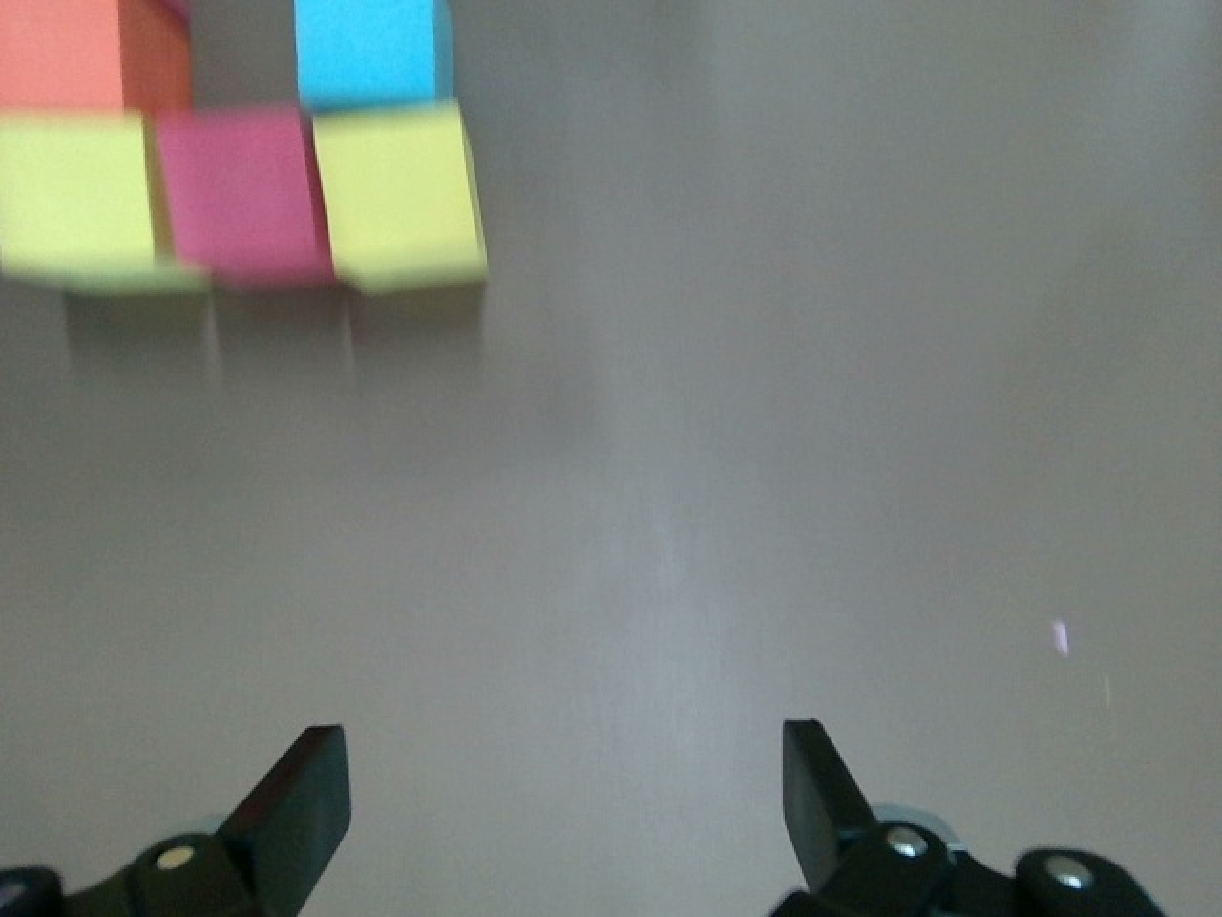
### Hey, how wide's the yellow block seen at (x=396, y=170)? Tell me briefly.
Around 2.5 inches, I'd say.

### what's the real distance the light blue block seen at (x=367, y=52) to the pink cube seen at (x=243, y=190)
Tell me briefly.
roughly 3.1 inches

### Depth of the yellow block seen at (x=396, y=170) from the viewer? Answer in a sentence.
The depth is 12.4 inches.

